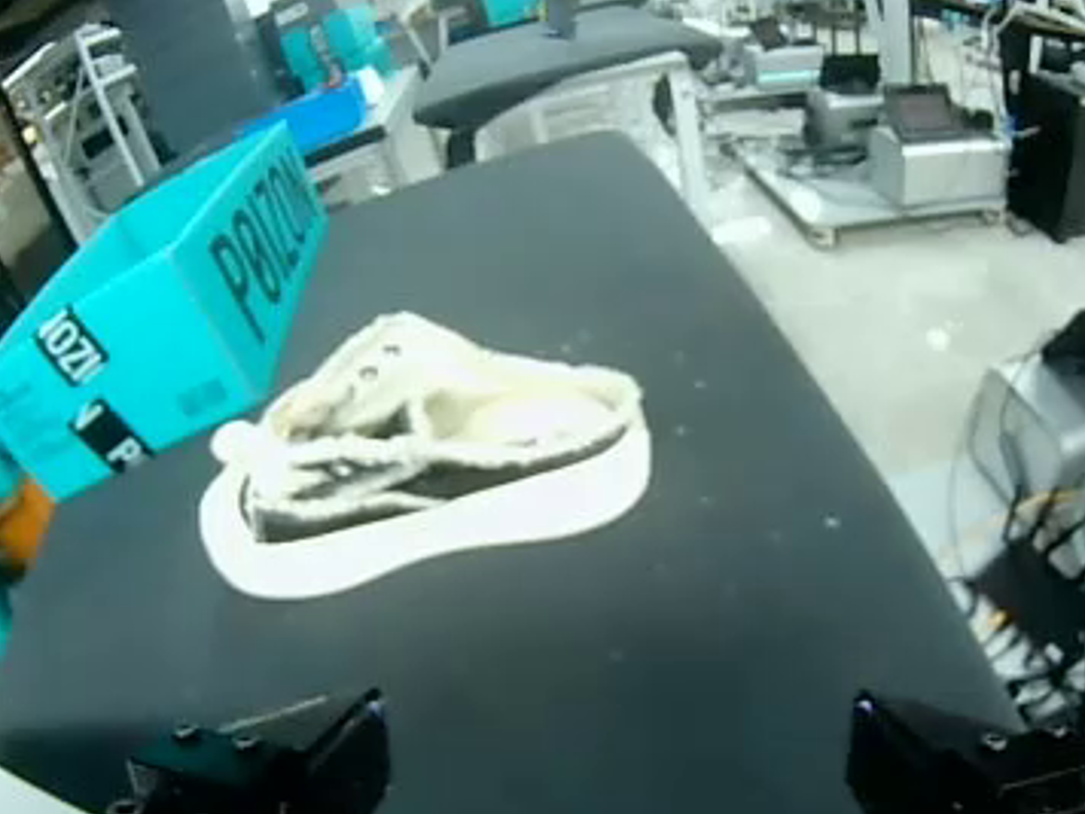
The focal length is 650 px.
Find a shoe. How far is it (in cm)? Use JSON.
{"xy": [425, 446], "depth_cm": 26.2}
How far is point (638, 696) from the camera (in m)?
0.26
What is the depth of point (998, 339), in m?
1.42
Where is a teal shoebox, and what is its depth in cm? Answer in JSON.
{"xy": [153, 336], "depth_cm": 39.4}
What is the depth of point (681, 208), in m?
0.55
